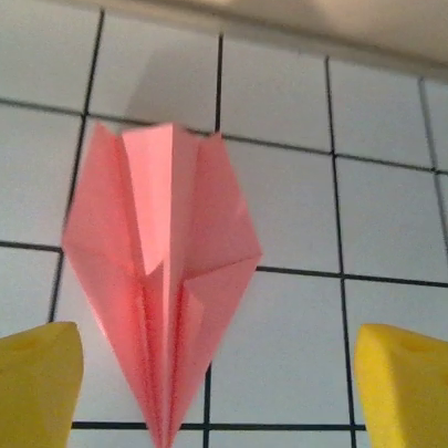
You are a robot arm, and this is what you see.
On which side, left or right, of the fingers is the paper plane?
left
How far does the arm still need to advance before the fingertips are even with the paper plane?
approximately 145 mm
